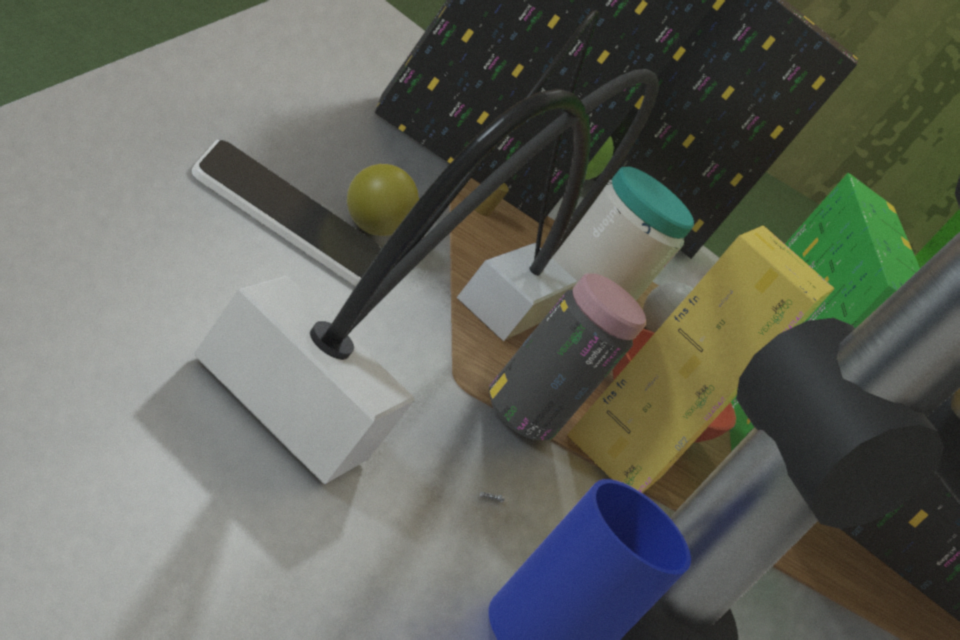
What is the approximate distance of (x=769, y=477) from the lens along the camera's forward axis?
2.739 feet

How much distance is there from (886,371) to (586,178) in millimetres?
765

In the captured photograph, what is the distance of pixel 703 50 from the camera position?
4.983 ft

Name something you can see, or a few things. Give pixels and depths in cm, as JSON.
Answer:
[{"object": "phone", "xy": [286, 210], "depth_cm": 105.0}, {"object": "mug", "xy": [593, 570], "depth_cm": 77.6}]

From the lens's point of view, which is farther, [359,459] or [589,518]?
[359,459]

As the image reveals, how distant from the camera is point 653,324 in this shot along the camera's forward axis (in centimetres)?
130.3

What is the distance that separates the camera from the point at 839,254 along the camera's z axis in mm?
1289

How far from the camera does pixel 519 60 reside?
130.1cm

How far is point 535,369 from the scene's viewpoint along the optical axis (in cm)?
99.3

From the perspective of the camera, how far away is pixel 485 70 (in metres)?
1.307

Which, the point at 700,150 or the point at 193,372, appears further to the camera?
the point at 700,150

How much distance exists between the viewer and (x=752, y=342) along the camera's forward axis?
98.7cm

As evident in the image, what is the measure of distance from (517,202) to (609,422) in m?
0.377

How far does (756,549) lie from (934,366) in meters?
0.154

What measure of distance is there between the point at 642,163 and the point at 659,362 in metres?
0.593

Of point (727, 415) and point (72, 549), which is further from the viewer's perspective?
point (727, 415)

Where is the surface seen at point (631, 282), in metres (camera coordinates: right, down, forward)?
(0.128, -0.032, 1.200)

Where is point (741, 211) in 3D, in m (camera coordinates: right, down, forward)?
(0.873, -0.362, 4.738)
